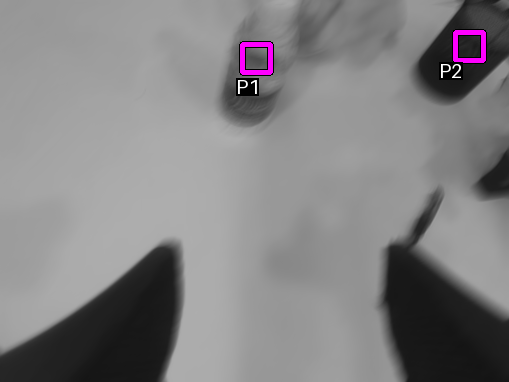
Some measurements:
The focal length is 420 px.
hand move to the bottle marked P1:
left 2.0 centimetres, up 2.5 centimetres and forward 26.9 centimetres
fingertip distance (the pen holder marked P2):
45.0 centimetres
